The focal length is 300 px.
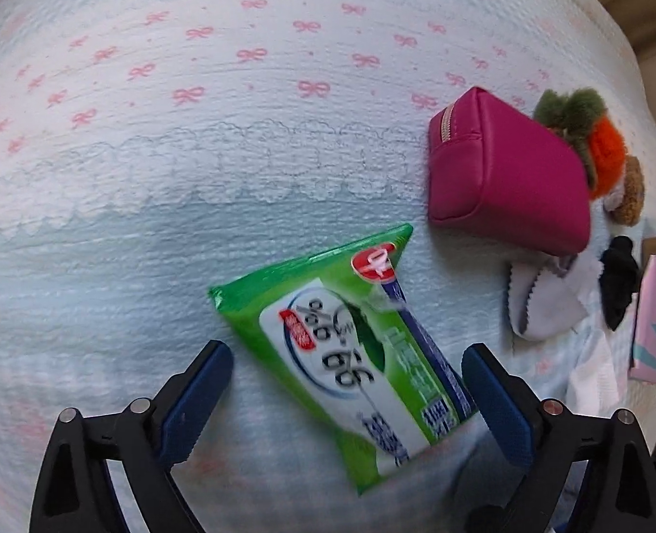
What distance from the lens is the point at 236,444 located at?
9.7cm

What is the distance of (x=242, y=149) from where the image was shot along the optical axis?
0.103m

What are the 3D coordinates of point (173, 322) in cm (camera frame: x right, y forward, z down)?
(-5.5, 9.4, 2.0)

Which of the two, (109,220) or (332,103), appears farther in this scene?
(332,103)

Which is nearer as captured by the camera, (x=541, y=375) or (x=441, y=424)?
(x=441, y=424)

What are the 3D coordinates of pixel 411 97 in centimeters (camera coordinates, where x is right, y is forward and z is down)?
(3.8, 12.0, -8.0)

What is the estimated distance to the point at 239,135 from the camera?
0.103 m

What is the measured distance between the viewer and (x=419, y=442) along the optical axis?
9.2 centimetres

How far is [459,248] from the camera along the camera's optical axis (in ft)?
0.401

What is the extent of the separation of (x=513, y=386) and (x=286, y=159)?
0.360 ft

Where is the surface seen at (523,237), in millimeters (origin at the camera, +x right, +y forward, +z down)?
(84, 109, -13)

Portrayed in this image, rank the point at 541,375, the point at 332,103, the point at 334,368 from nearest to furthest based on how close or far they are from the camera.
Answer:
the point at 334,368 → the point at 332,103 → the point at 541,375

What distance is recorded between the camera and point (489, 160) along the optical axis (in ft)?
0.290

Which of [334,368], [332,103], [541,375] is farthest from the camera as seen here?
[541,375]

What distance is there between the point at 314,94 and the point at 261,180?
4.5cm

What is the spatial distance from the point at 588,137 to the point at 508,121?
0.088m

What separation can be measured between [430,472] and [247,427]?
91mm

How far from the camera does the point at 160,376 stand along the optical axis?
9.2 cm

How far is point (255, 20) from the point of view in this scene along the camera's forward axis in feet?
0.347

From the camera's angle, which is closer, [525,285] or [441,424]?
[441,424]

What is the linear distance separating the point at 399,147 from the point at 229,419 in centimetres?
12.9

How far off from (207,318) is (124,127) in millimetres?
86

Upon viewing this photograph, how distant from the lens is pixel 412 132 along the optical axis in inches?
4.71
